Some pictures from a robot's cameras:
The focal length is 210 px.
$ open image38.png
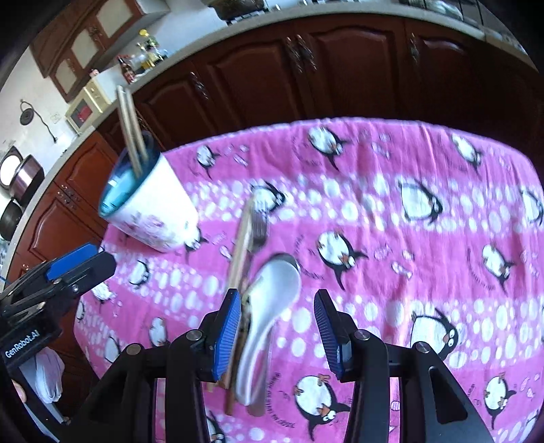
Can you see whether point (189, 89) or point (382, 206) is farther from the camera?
Point (189, 89)
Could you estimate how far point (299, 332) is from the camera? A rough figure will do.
17 centimetres
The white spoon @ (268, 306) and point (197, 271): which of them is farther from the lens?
Point (197, 271)
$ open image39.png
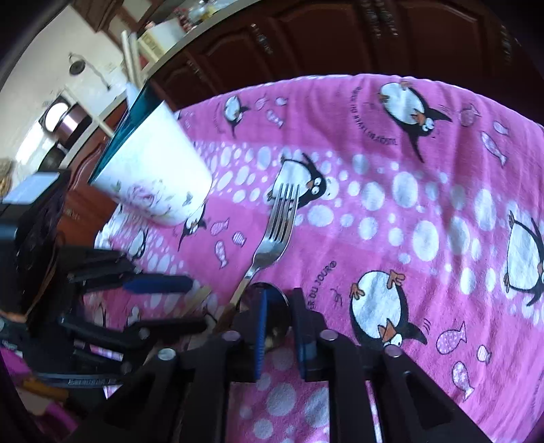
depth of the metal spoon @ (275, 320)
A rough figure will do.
11 centimetres
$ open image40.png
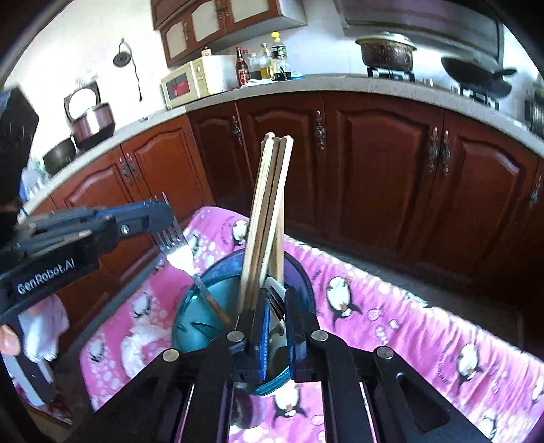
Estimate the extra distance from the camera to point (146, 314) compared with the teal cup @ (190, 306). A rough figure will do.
12 centimetres
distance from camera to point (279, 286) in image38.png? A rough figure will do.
20 centimetres
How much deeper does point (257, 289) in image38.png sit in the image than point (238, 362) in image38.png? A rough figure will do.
3 centimetres
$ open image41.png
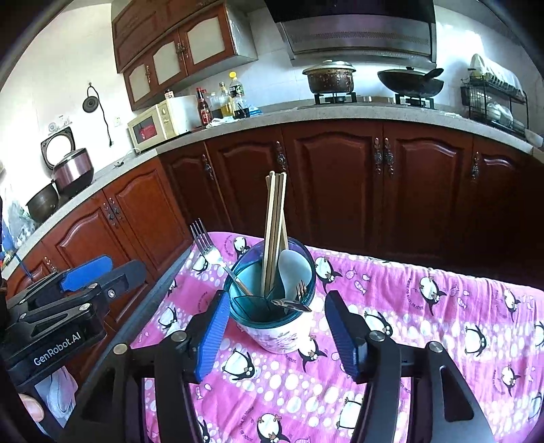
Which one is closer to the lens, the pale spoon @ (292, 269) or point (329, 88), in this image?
The pale spoon @ (292, 269)
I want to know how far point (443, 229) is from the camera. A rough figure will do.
73 centimetres
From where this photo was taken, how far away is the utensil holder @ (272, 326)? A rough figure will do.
22 centimetres
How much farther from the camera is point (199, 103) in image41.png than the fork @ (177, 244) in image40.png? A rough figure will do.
92 centimetres
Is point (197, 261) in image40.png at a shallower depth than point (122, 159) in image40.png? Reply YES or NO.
YES
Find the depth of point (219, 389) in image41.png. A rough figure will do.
25 centimetres
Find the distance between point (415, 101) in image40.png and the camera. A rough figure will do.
40 centimetres
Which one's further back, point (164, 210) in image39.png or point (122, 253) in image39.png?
Point (164, 210) in image39.png
